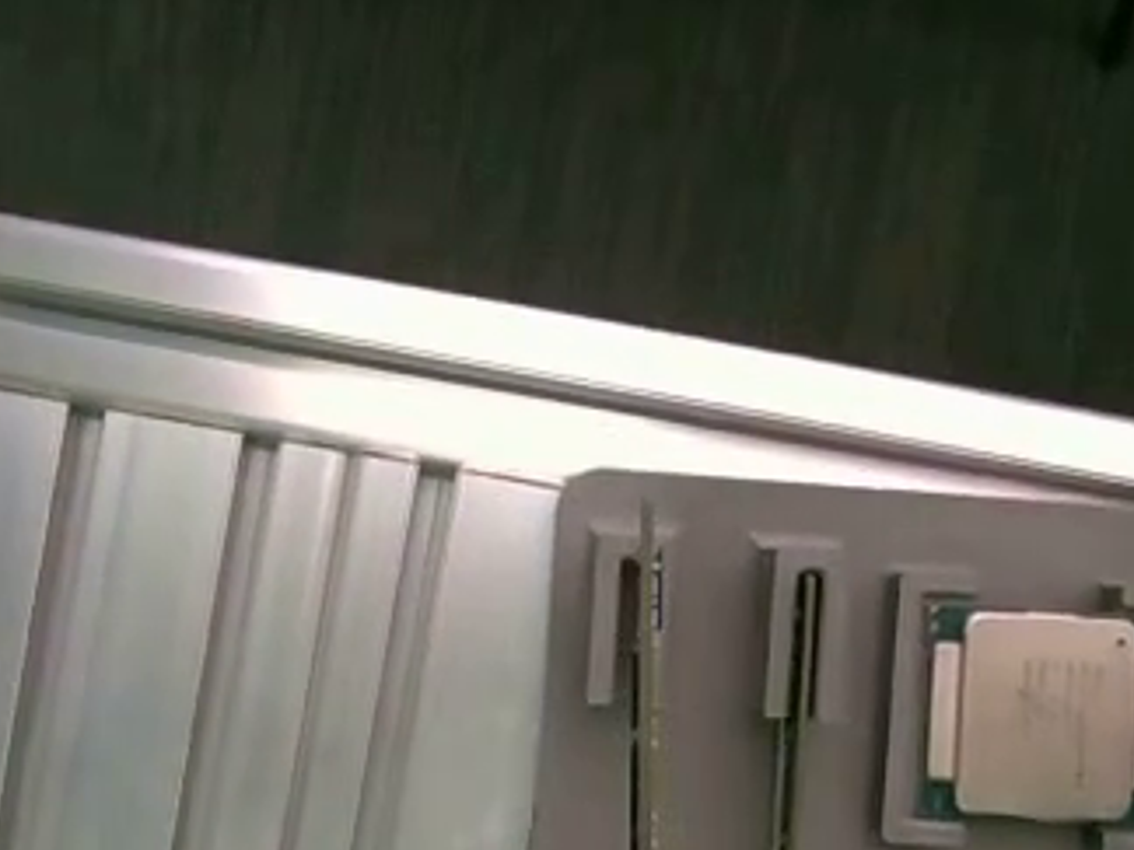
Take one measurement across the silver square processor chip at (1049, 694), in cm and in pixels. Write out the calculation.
Actual size ≈ 4.2 cm
Opposite edges: (1042, 820), (1054, 618)
Size in pixels = √((1054 − 1042)² + (820 − 618)²) = 202 px
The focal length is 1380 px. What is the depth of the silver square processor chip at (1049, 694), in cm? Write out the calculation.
Depth = focal length × actual size ÷ size in pixels = 1380 × 4.2 ÷ 202 = 28.7 cm
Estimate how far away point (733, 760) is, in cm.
29.7
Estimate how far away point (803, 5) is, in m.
1.146
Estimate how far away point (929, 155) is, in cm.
114.9
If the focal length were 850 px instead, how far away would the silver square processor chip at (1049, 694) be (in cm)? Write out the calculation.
Depth = focal length × actual size ÷ size in pixels = 850 × 4.2 ÷ 202 = 17.7 cm
